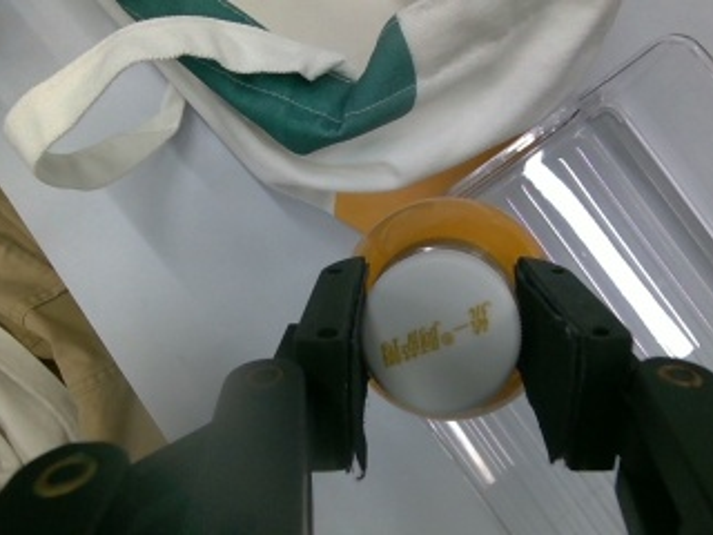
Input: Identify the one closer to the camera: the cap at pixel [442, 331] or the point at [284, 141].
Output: the cap at pixel [442, 331]
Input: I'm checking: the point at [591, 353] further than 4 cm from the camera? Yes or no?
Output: yes
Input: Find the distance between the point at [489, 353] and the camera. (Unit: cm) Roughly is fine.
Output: It's about 9 cm away.
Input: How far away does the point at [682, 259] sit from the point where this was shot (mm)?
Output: Approximately 224 mm.
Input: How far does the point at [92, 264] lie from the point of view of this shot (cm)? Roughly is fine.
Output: 30 cm.
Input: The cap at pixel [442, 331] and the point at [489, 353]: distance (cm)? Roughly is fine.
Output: I'd say 1 cm.
